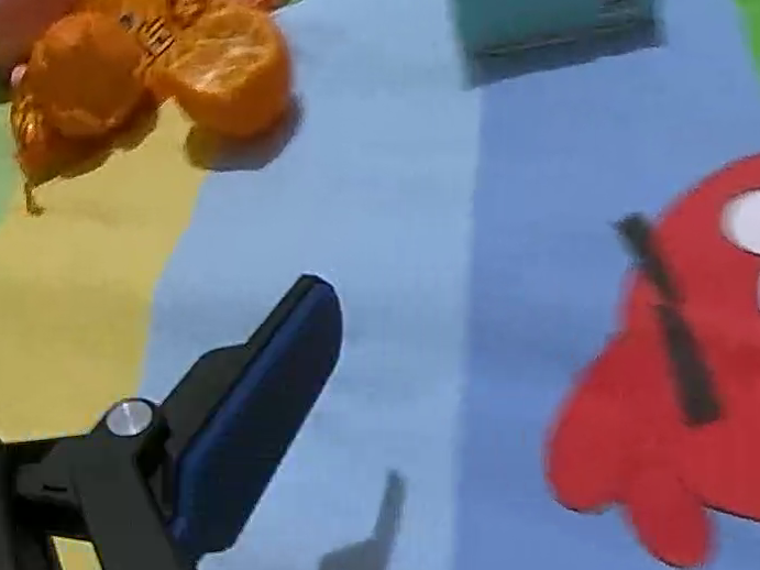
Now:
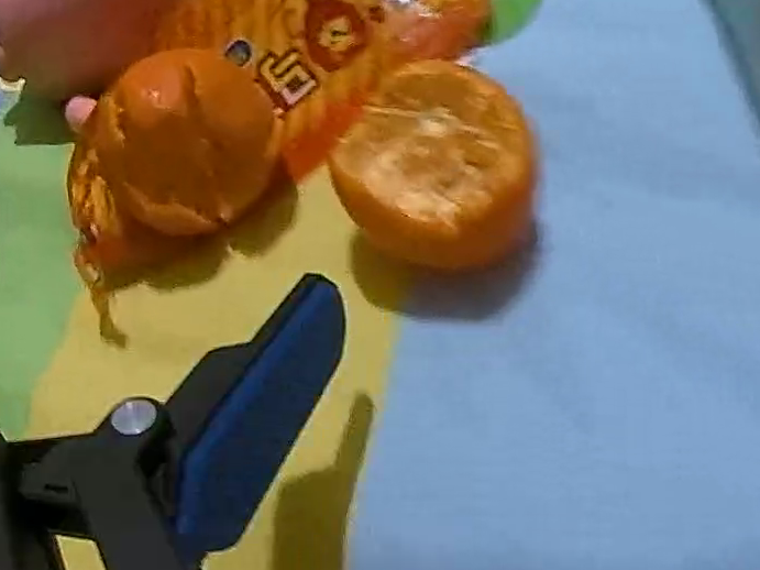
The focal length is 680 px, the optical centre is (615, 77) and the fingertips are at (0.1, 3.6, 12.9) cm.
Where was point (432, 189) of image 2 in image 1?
[219, 76]
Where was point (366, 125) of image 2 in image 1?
[193, 52]
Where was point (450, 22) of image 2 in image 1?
out of view
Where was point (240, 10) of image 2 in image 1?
out of view
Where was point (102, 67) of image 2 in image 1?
[38, 43]
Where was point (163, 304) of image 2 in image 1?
[68, 185]
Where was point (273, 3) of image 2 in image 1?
out of view
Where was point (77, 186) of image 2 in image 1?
[17, 116]
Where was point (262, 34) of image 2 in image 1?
[140, 9]
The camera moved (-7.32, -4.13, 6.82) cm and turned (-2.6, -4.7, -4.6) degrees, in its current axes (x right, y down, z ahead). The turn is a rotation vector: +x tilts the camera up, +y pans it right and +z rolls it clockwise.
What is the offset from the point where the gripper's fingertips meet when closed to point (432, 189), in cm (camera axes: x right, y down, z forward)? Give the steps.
In image 1: (219, 76)
Lens distortion: significant, but it mostly cancels in the depth
Corrected for the turn = (219, 76) rotated by (2.6, 4.7, 4.6) degrees = (292, 18)
Disparity in y = 18 - 189 = -171 px
Pixels from centre = 18 - 77 = -59 px
Depth = (focal length * move down - pixels from centre * move ahead) / disparity = (680 * (-4.13) - (-59) * 6.82) / (-171) = (-2808.4 - (-402.38)) / (-171) = -2406.02 / (-171) = 14.1 cm
Right of the camera = (x - centre x) * depth / focal length = (432 - 615) * 14.1 / 680 = -3.8 cm
Down from the camera = (y - centre y) * depth / focal length = (189 - 77) * 14.1 / 680 = 2.3 cm
Offset = (right, down, depth) - fingertips = (-3.8, 2.3, 14.1) - (0.1, 3.6, 12.9) = (-3.9, -1.3, 1.2) cm
Is that point where the fingertips would close? maybe
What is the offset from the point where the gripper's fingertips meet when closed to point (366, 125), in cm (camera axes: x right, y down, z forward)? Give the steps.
In image 1: (193, 52)
Lens distortion: too large to triangulate
Depth by eye: about 14.3 cm
Right of the camera: about -5.5 cm
Down from the camera: about 1.1 cm
Offset = (right, down, depth) - fingertips = (-5.5, 1.1, 14.3) - (0.1, 3.6, 12.9) = (-5.6, -2.5, 1.4) cm
Is that point where the fingertips would close? no
